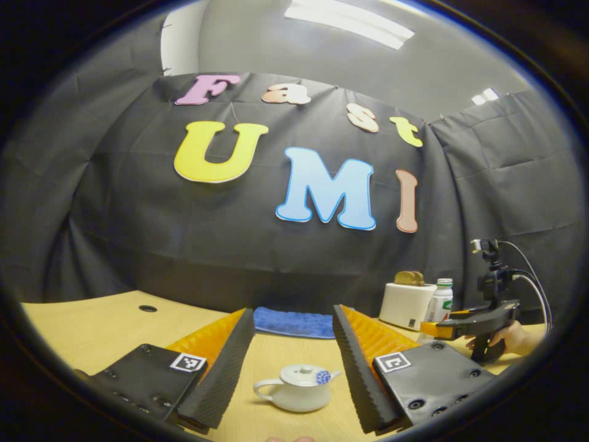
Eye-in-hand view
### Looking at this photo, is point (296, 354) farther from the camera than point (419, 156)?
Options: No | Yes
No

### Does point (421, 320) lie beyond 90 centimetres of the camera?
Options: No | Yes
No

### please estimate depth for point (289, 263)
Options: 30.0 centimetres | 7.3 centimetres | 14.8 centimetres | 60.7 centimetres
60.7 centimetres

